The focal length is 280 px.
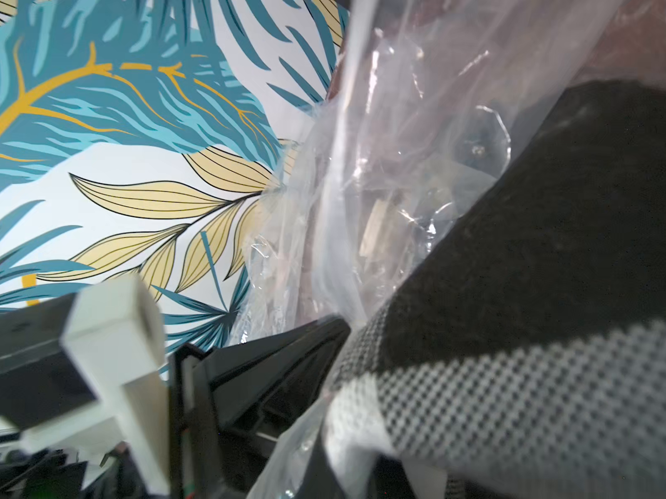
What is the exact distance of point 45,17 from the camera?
1.268 feet

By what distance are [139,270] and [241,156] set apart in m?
0.274

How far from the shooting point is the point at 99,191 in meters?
0.478

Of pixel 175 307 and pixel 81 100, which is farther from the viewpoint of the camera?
pixel 175 307

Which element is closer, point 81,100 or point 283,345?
point 283,345

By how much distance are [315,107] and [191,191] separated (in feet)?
0.936

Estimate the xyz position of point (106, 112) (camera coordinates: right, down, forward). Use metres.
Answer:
(-0.340, -0.193, 0.445)

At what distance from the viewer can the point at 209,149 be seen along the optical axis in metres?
0.522

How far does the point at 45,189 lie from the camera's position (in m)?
0.449

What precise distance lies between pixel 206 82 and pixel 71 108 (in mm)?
189

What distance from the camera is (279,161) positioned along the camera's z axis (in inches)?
22.98

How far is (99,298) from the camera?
4.29 inches

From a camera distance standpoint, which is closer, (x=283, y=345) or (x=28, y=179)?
(x=283, y=345)

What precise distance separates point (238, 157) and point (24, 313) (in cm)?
48.6

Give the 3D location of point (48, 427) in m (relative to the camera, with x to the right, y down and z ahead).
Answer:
(-0.096, 0.056, 0.102)

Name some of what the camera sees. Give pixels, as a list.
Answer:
- blanket [564,389]

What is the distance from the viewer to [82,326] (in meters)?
0.097

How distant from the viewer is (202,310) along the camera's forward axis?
2.077 ft
